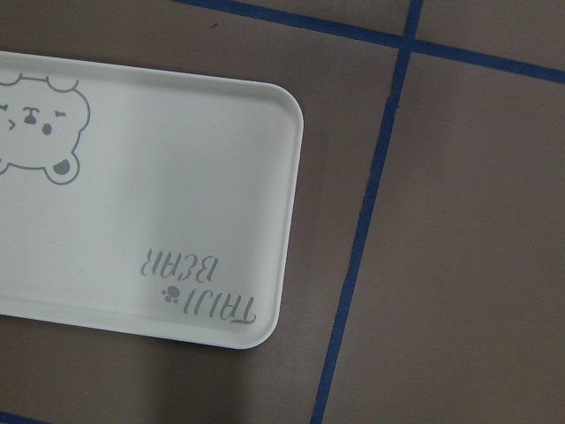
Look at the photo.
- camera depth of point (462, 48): 13.1 inches
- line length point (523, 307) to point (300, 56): 11.2 inches
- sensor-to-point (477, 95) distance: 13.2 inches
